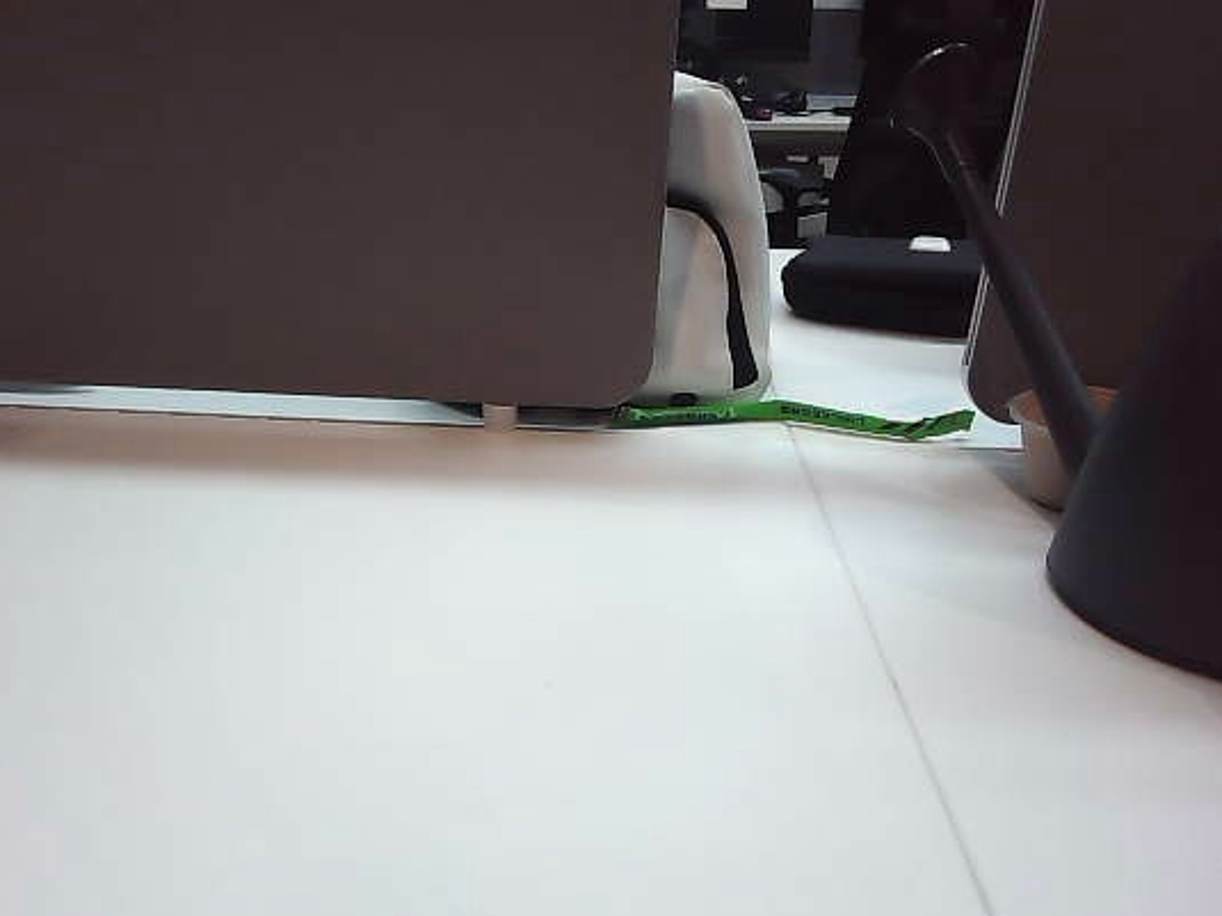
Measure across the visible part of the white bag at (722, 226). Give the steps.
Physical span ≈ 19.5 cm
Endpoints: (698, 400), (739, 111)
Span in pixels = sqrt((739 - 698)^2 + (400 - 111)^2) = 292 px
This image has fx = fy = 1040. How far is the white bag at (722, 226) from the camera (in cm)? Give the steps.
Depth = focal length * physical span / span in pixels = 1040 * 19.5 / 292 = 69.5 cm
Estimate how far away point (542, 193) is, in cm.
63.2
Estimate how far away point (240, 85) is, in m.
0.617
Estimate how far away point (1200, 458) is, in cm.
43.4
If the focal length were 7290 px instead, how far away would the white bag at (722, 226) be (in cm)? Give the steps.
Depth = focal length * physical span / span in pixels = 7290 * 19.5 / 292 = 486.8 cm
